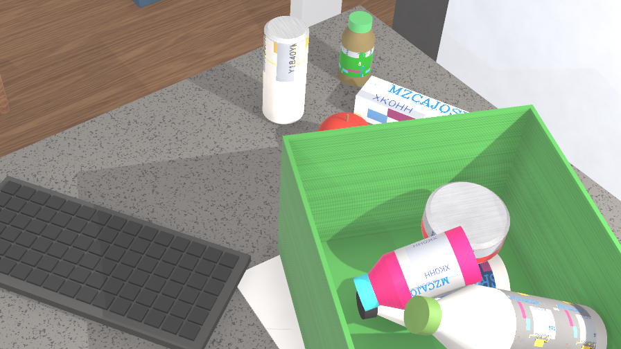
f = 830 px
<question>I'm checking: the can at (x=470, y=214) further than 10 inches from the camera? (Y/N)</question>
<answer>Y</answer>
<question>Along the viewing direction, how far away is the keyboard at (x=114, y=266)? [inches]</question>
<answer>Depth: 34.1 inches.</answer>
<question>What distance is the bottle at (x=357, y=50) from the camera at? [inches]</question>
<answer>That's 42.1 inches.</answer>
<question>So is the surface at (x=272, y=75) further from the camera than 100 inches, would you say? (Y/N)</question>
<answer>N</answer>
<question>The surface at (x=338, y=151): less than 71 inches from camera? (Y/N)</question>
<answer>Y</answer>
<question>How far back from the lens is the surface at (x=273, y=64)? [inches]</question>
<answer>38.7 inches from the camera.</answer>
